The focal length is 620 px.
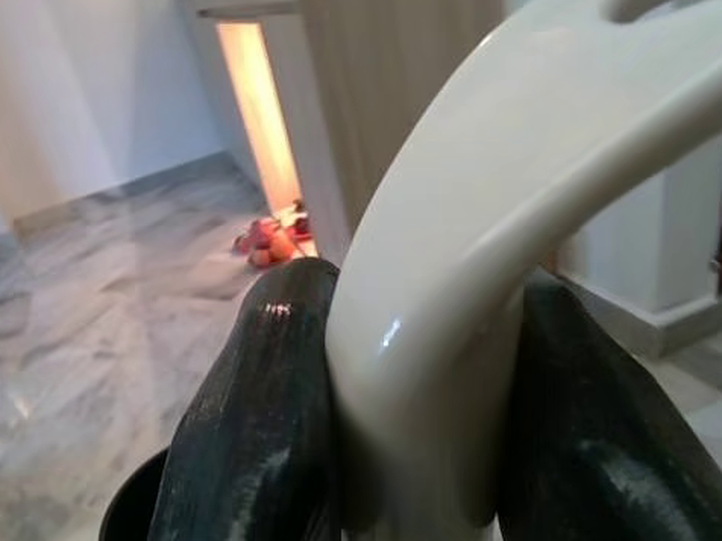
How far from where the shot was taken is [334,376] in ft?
0.208

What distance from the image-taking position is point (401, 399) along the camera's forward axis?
0.191 feet

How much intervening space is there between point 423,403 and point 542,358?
16mm

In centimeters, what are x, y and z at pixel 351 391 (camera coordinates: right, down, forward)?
(-0.1, 1.2, 6.1)

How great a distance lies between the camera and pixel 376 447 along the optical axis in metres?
0.063

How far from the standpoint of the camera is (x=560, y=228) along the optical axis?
6.5 centimetres

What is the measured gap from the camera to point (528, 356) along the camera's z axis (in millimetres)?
68

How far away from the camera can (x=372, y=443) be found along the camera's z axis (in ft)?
0.205

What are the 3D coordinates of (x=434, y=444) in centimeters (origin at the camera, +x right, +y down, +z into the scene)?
(0.7, 1.8, 6.2)

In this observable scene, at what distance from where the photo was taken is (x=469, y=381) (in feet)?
0.193

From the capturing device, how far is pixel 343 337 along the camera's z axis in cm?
6.2

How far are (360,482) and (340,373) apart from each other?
14 millimetres

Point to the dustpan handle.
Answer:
(513, 191)
